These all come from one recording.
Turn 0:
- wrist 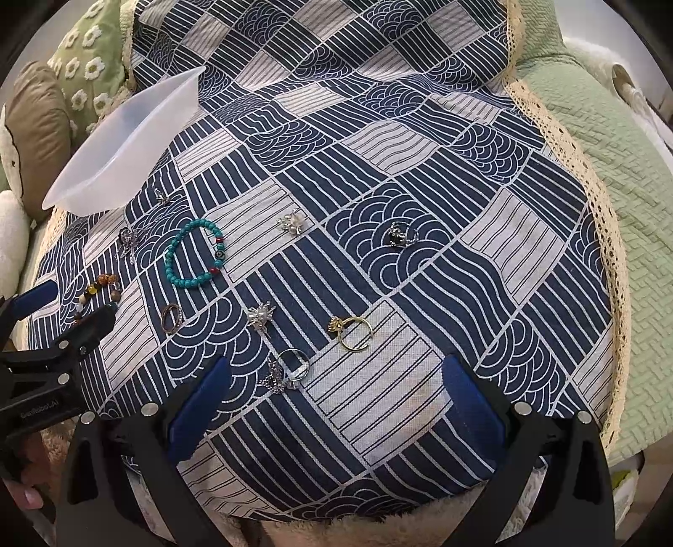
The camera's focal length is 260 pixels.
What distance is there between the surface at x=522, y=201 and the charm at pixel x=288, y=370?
approx. 0.223 m
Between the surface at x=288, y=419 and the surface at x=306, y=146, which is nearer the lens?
the surface at x=288, y=419
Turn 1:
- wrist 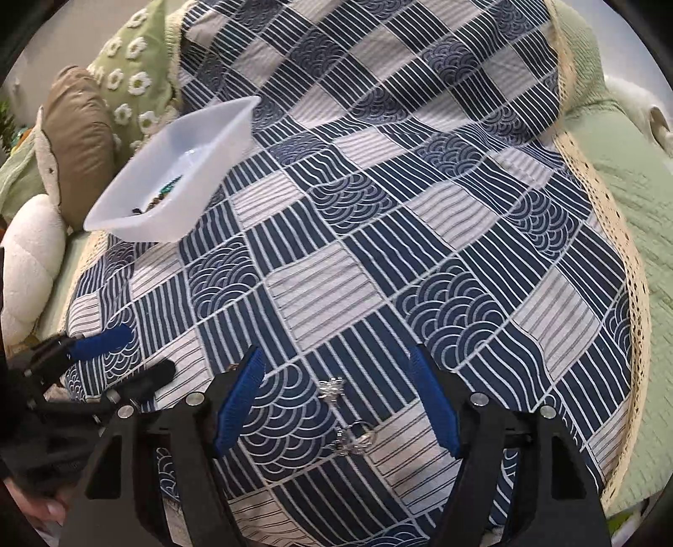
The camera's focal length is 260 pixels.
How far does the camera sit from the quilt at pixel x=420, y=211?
approx. 0.236 m
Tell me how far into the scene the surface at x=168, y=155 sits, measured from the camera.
approx. 0.356 m
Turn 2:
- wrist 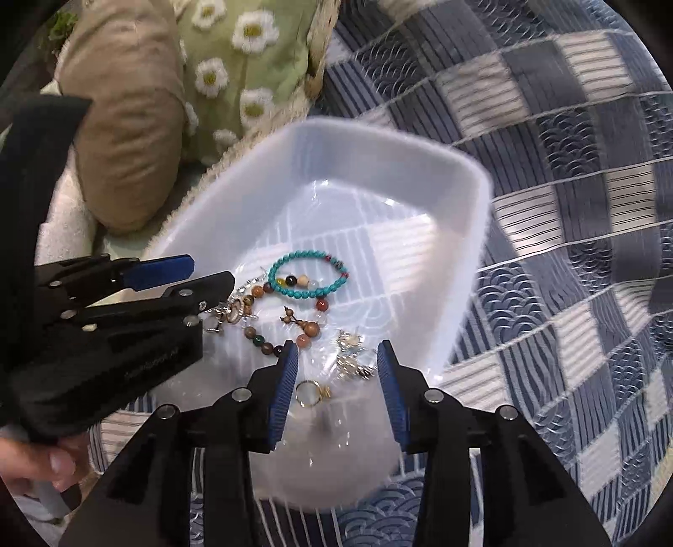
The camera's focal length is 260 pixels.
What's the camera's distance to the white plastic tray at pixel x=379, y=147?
approx. 0.227 m
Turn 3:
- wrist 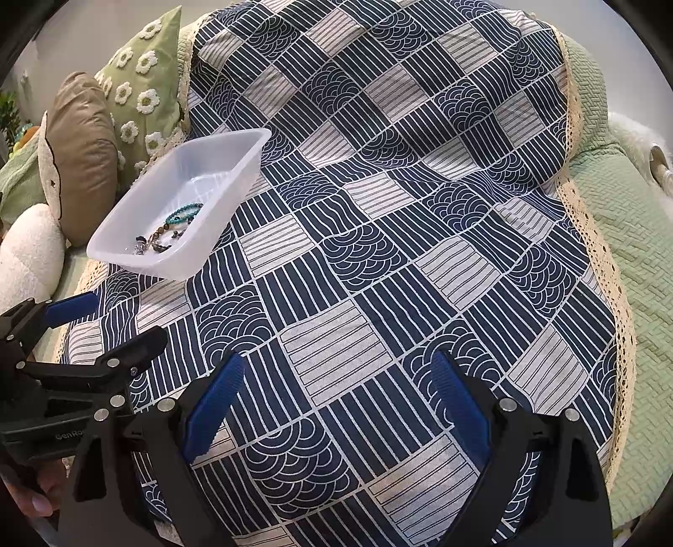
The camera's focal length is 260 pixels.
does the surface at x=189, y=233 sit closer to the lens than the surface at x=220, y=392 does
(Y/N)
N
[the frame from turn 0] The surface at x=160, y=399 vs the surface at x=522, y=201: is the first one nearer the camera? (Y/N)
Y
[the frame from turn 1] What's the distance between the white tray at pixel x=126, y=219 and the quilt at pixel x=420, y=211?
approx. 0.299 m
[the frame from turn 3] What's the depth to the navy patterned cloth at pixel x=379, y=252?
approx. 0.268 m
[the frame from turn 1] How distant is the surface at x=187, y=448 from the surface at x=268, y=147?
approx. 0.382 m
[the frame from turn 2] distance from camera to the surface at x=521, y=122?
approx. 0.167 m
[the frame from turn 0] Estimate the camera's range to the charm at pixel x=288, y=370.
approx. 0.147 m
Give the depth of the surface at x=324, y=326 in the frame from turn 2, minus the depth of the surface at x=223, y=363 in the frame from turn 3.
0.103 m
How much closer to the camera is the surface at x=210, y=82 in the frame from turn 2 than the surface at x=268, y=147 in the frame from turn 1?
0.153 m
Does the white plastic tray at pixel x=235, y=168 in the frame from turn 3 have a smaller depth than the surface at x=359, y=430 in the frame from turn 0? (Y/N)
N
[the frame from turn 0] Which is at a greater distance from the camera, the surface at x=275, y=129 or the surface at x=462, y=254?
the surface at x=275, y=129
